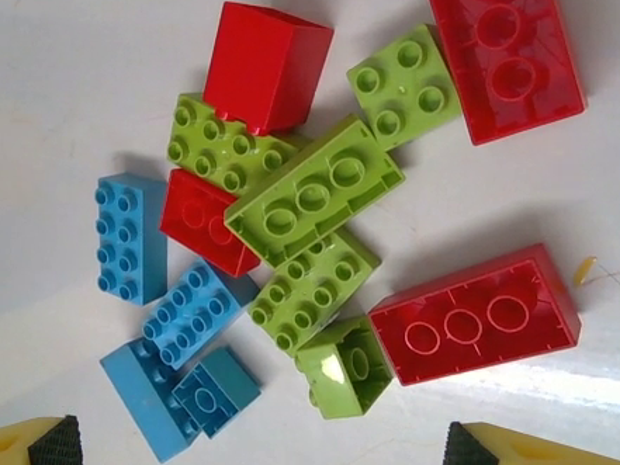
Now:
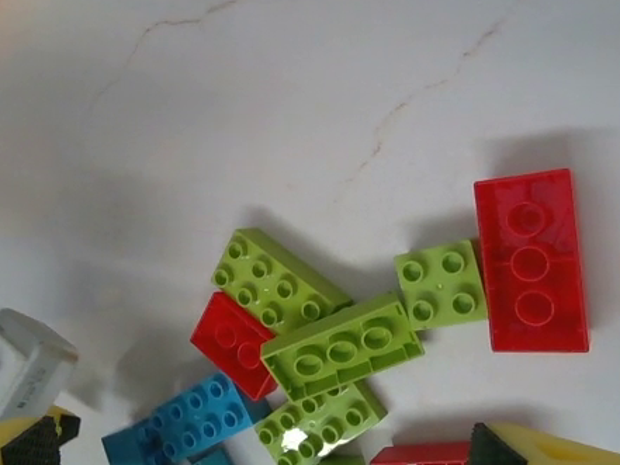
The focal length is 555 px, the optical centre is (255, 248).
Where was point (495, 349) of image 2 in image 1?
[476, 142]
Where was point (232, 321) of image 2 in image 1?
[197, 196]
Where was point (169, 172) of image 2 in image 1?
[104, 64]
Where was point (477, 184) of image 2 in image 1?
out of view
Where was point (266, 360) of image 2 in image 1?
[231, 225]
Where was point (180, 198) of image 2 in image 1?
[122, 90]
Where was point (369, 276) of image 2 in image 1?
[330, 112]
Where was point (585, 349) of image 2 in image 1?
[581, 108]
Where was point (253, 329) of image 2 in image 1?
[219, 199]
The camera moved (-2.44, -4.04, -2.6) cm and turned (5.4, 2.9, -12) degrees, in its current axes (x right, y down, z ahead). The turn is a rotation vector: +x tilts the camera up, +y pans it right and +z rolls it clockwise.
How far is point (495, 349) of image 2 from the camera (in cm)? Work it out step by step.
Match in image 1: (476, 142)
Lens distortion: small
Without the rotation = (476, 142) rotated by (-5.4, -2.9, 12) degrees = (454, 240)
Shift in y = 240 - 349 = -109 px
Pixels from centre = 240 - 248 = -8 px
Depth = (focal length * move down - pixels from centre * move ahead) / shift = (555 * (-4.04) - (-8) * (-2.6)) / (-109) = (-2242.2 - 20.8) / (-109) = -2263 / (-109) = 20.8 cm
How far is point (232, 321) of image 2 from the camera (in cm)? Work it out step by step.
Match in image 1: (197, 196)
Lens distortion: small
Without the rotation = (197, 196) rotated by (-5.4, -2.9, 12) degrees = (176, 234)
Shift in y = 234 - 321 = -87 px
Pixels from centre = 234 - 248 = -14 px
Depth = (focal length * move down - pixels from centre * move ahead) / shift = (555 * (-4.04) - (-14) * (-2.6)) / (-87) = (-2242.2 - 36.4) / (-87) = -2278.6 / (-87) = 26.2 cm
